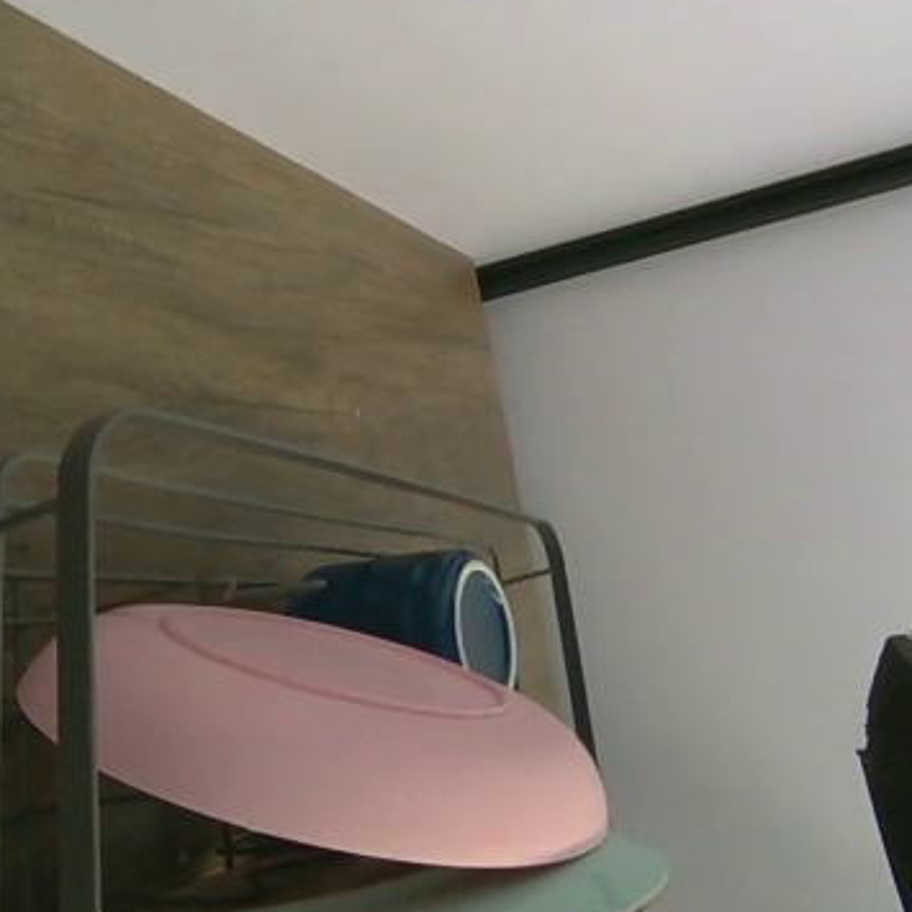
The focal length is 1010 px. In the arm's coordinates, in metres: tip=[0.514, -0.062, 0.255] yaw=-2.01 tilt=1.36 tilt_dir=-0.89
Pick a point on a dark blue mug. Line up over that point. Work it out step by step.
Dark blue mug: at (414, 607)
Spot straight below the gripper: left of the image
Offset right in the image ≈ 0.317 m
Offset up in the image ≈ 0.153 m
Image right, in the arm's axes = (cos(yaw), sin(yaw)) = (cos(-2.01), sin(-2.01)) = (-0.425, -0.905)
Image up, in the arm's axes = (-sin(yaw), cos(yaw)) = (0.905, -0.425)
Move = offset right × image right + offset up × image up = 0.317 × (-0.425, -0.905) + 0.153 × (0.905, -0.425) = (0.004, -0.352) m
New position = tip + move = (0.514, -0.062) + (0.004, -0.352) = (0.518, -0.414) m
Length of the move = √(0.004² + (-0.352)²) = 0.352 m
Lined up already (within 0.02 m)? 0.352 ≥ 0.02, so no
